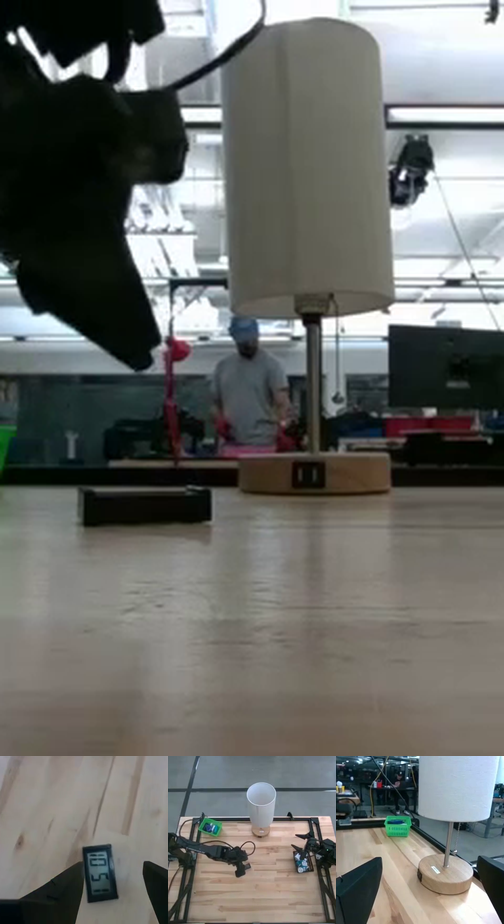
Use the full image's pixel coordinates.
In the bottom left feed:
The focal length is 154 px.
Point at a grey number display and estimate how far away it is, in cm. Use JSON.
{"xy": [100, 873], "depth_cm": 17.0}
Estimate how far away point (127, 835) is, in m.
0.20
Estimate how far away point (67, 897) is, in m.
0.07
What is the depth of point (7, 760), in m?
0.20
